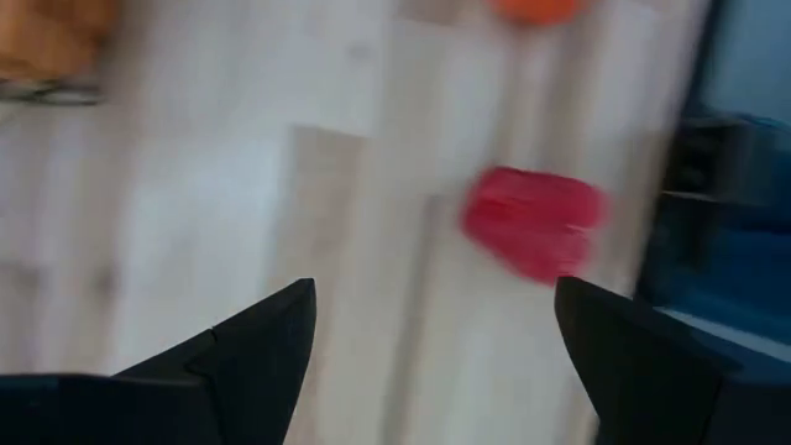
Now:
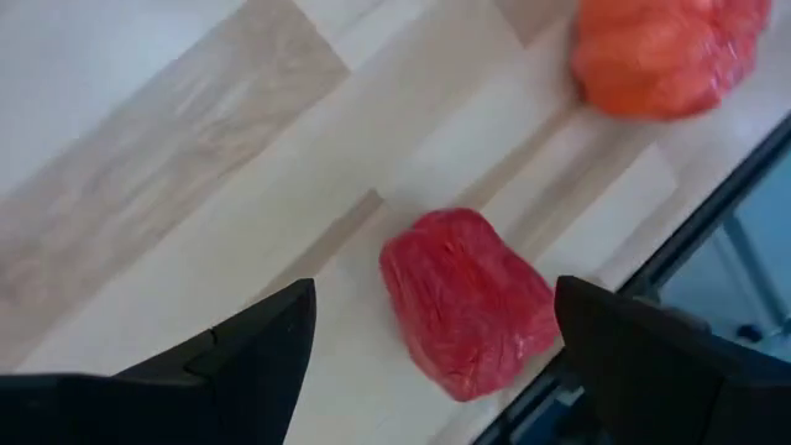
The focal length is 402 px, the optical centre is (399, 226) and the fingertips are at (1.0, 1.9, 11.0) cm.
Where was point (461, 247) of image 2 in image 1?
[507, 197]
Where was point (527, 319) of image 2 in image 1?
[580, 215]
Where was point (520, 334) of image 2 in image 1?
[583, 226]
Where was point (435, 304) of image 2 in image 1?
[510, 242]
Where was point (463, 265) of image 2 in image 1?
[515, 206]
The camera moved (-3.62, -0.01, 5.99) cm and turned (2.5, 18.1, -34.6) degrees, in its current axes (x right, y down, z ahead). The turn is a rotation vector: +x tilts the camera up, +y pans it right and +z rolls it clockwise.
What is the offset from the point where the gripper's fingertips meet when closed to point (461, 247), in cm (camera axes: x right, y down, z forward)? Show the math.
Same point in image 1: (507, 197)
Lens distortion: small
With the camera's turn undone = (507, 197) rotated by (-2.5, -18.1, 34.6) degrees = (377, 242)
Disparity in x = 377 - 461 = -84 px
Pixels from centre = 377 - 399 = -22 px
Depth = (focal length * move right - pixels from centre * move ahead) / disparity = (402 * (-3.62) - (-22) * 5.99) / (-84) = (-1455.24 - (-131.78)) / (-84) = -1323.46 / (-84) = 15.8 cm
Right of the camera = (x - centre x) * depth / focal length = (461 - 399) * 15.8 / 402 = 2.4 cm
Down from the camera = (y - centre y) * depth / focal length = (247 - 226) * 15.8 / 402 = 0.8 cm
Offset = (right, down, depth) - fingertips = (2.4, 0.8, 15.8) - (1.0, 1.9, 11.0) = (1.4, -1.1, 4.8) cm
Between the fingers? no
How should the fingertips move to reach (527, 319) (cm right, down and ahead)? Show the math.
Same point in image 1: (580, 215)
Lens distortion: small
With the camera's turn undone = (580, 215) rotated by (-2.5, -18.1, 34.6) degrees = (421, 293)
Disparity in x = 421 - 527 = -106 px
Pixels from centre = 421 - 399 = 22 px
Depth = (focal length * move right - pixels from centre * move ahead) / disparity = (402 * (-3.62) - 22 * 5.99) / (-106) = (-1455.24 - 131.78) / (-106) = -1587.02 / (-106) = 15.0 cm
Right of the camera = (x - centre x) * depth / focal length = (527 - 399) * 15.0 / 402 = 4.8 cm
Down from the camera = (y - centre y) * depth / focal length = (319 - 226) * 15.0 / 402 = 3.5 cm
Offset = (right, down, depth) - fingertips = (4.8, 3.5, 15.0) - (1.0, 1.9, 11.0) = (3.8, 1.6, 4.0) cm
Between the fingers? no
